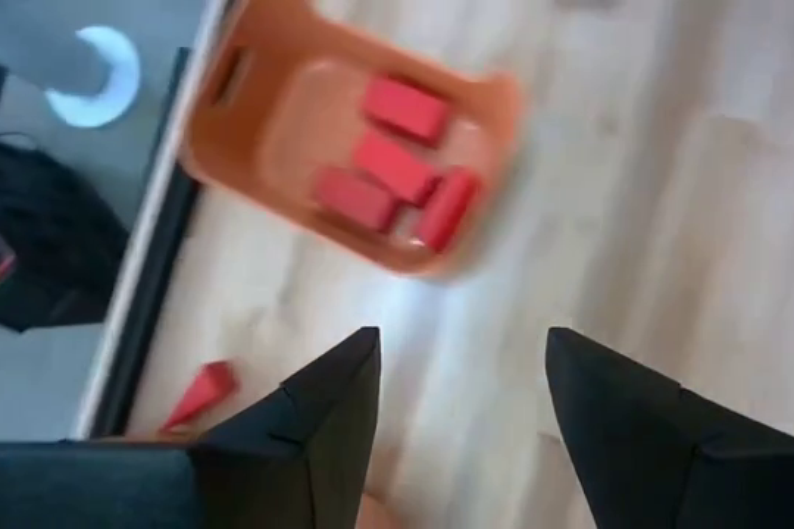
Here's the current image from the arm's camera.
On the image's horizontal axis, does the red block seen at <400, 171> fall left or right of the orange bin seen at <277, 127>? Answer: Right.
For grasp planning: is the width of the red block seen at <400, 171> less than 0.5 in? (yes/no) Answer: No.
